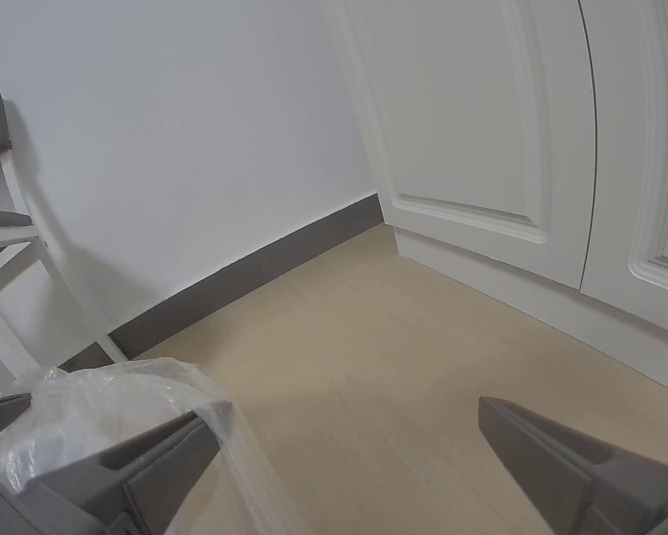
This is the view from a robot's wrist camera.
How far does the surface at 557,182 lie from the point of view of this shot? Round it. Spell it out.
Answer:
twenty-one centimetres
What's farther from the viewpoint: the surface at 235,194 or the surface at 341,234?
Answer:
the surface at 341,234
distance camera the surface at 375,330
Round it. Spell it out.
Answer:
forty-four centimetres
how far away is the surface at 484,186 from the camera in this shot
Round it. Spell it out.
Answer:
thirty centimetres
